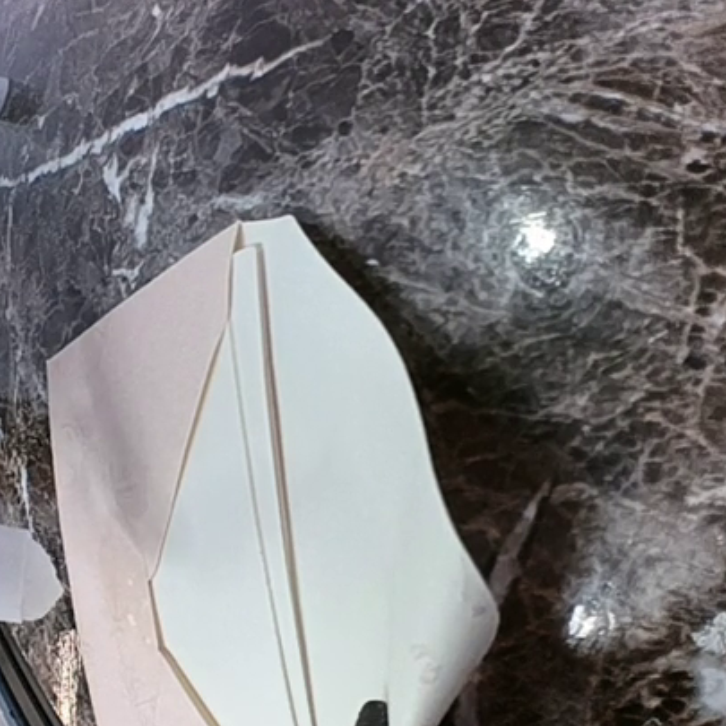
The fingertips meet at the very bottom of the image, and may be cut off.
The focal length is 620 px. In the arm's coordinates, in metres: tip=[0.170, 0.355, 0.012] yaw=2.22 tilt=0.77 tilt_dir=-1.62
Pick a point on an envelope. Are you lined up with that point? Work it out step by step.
Envelope: pixel (273, 576)
Where the gripper would land if it went straight down: (404, 717)
Offset right in the picture ≈ -0.030 m
Offset up in the picture ≈ 0.022 m
Picture right, in the arm's axes = (cos(yaw), sin(yaw)) = (cos(2.22), sin(2.22)) = (-0.605, 0.797)
Picture up, in the arm's axes = (-sin(yaw), cos(yaw)) = (-0.797, -0.605)
Move = offset right × picture right + offset up × picture up = -0.030 × (-0.605, 0.797) + 0.022 × (-0.797, -0.605) = (0.001, -0.037) m
New position = tip + move = (0.170, 0.355) + (0.001, -0.037) = (0.171, 0.318) m
Length of the move = √(0.001² + (-0.037)²) = 0.037 m
Lined up (within 0.02 m)? 0.037 ≥ 0.02, so no
